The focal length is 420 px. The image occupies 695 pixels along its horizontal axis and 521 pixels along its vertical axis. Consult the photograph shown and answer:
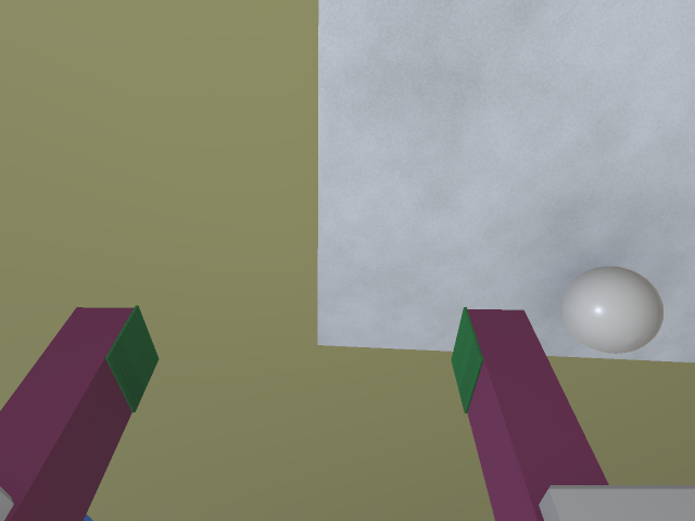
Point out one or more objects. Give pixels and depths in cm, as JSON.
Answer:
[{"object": "ball", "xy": [613, 309], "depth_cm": 17.9}]

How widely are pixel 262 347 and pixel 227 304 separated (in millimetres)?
38

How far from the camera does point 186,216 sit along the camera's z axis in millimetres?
194

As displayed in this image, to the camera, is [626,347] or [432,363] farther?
[432,363]

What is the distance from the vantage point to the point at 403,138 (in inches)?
6.66

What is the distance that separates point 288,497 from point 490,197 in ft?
1.043

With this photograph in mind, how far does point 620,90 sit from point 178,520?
1.554 feet

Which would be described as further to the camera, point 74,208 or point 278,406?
point 278,406

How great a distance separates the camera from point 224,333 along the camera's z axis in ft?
0.794

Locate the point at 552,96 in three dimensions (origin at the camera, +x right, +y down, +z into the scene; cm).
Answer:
(7.6, -6.1, 15.8)

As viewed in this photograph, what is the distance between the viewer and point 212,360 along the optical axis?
25.7cm

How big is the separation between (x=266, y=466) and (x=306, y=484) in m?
0.042

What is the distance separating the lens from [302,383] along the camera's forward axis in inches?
10.59

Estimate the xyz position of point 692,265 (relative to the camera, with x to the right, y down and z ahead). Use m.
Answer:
(0.166, 0.002, 0.205)

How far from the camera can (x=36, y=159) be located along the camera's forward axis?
0.586ft

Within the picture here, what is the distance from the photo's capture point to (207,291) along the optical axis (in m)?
0.222

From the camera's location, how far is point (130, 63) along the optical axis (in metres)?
0.155

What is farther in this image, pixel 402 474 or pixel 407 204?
pixel 402 474
